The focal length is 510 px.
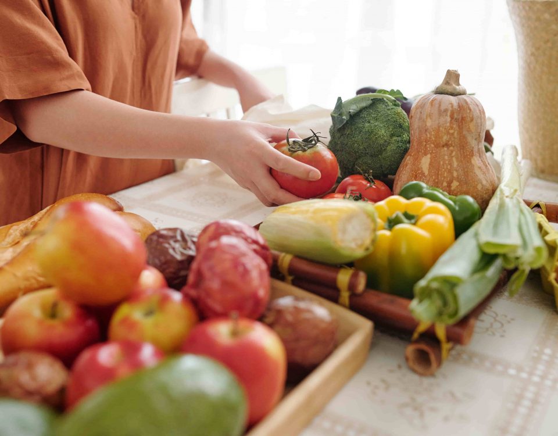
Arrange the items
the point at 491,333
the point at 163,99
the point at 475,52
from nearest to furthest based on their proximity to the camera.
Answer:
the point at 491,333, the point at 163,99, the point at 475,52

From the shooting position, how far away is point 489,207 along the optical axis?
717 millimetres

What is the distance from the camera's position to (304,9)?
7.78ft

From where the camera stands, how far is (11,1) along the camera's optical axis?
0.91 m

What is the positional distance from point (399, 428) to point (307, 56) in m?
2.20

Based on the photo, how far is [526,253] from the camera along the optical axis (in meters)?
0.59

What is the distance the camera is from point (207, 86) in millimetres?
1651

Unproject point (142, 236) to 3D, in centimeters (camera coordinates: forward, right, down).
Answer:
(76, -20, 3)

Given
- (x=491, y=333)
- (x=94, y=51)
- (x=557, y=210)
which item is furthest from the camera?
(x=94, y=51)

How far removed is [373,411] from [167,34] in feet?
3.71

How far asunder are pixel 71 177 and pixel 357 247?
0.88m

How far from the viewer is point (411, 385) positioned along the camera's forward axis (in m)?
0.55

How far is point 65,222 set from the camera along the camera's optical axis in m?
0.47

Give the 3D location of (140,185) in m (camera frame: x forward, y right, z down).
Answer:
(1.28, -0.35, -0.08)

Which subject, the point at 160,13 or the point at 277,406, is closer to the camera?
the point at 277,406

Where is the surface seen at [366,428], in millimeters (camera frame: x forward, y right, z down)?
(491, 84, 203)

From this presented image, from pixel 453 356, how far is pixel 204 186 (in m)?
0.78

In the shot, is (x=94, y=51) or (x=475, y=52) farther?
(x=475, y=52)

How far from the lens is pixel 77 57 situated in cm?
114

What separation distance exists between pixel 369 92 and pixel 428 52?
108cm

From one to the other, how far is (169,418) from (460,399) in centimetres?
32

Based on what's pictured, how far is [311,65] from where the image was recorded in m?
2.47

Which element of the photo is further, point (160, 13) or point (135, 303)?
point (160, 13)
